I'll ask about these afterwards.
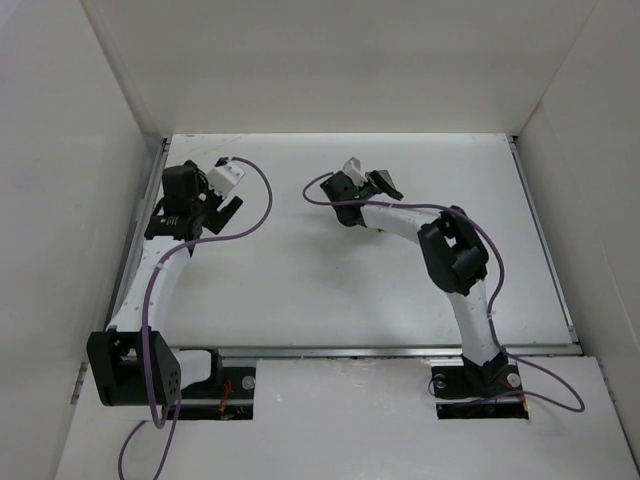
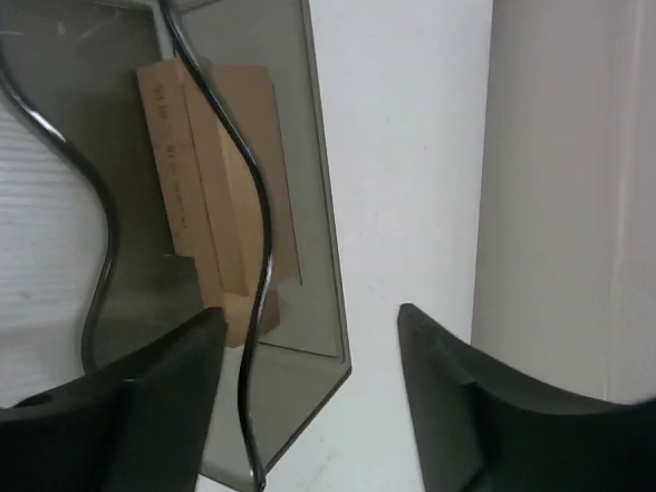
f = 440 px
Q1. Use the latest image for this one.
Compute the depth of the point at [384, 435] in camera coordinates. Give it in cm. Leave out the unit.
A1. 36.3

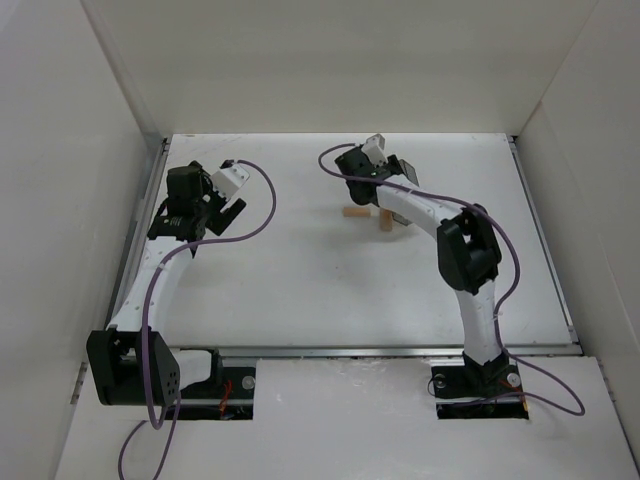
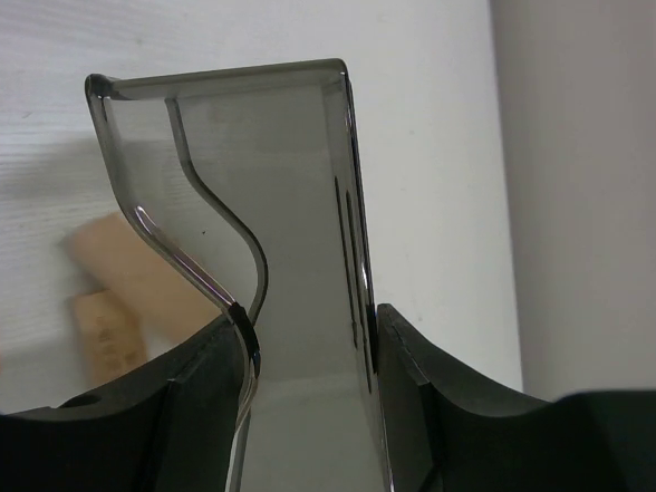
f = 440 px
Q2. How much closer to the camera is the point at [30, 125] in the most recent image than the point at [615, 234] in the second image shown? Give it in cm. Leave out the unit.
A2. 29.2

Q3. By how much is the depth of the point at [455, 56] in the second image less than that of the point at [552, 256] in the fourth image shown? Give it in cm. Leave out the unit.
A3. 8.4

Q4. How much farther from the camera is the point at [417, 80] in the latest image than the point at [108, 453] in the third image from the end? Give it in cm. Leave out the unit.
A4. 31.5

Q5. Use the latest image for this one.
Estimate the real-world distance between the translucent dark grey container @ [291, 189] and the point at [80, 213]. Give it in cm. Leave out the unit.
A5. 12.8

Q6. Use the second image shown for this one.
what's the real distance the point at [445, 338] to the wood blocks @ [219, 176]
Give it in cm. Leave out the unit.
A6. 9.9

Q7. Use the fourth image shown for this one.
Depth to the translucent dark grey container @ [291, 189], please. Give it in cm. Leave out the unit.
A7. 12.9

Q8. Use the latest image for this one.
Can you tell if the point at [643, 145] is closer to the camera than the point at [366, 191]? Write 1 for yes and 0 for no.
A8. 0

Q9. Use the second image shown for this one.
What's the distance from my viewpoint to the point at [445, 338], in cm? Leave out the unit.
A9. 10.8

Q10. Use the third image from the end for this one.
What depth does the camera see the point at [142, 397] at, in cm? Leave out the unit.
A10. 8.3

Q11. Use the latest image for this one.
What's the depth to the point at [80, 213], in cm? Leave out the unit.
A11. 20.4

